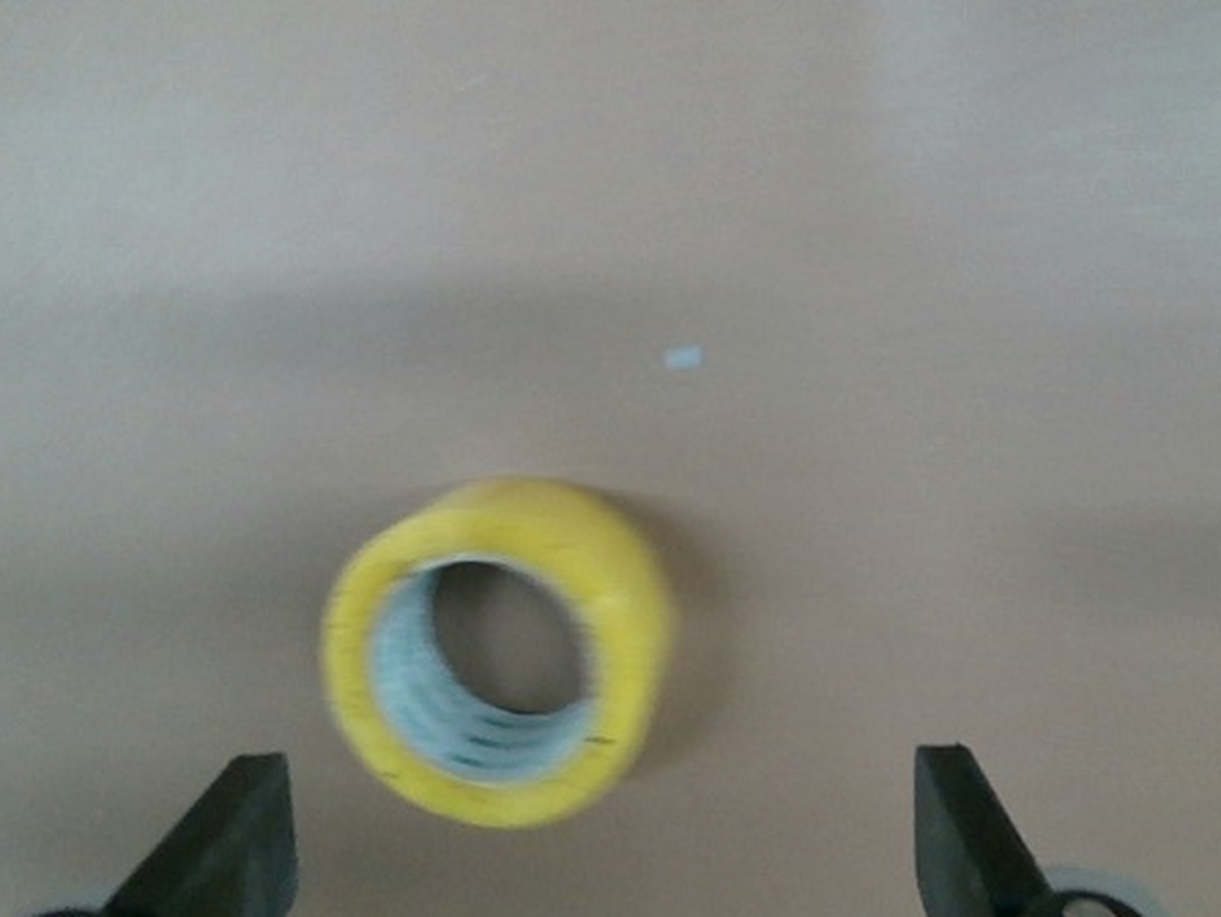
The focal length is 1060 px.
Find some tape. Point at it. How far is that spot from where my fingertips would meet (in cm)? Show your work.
Where the fingertips would meet: pixel (607, 765), depth: about 16.4 cm
Tape: pixel (472, 759), depth: about 36.1 cm
Forward = object depth - fingertip depth = 36.1 - 16.4 = 19.7 cm
Right of the fingertips: about -5.9 cm
Down from the fingertips: about 7.0 cm
Straight-line distance = sqrt(forward^2 + right^2 + down^2) = sqrt(19.7^2 + (-5.9)^2 + 7.0^2) = 21.7 cm
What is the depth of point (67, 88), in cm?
38.9
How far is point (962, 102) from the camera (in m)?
0.344
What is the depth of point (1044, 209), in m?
0.344
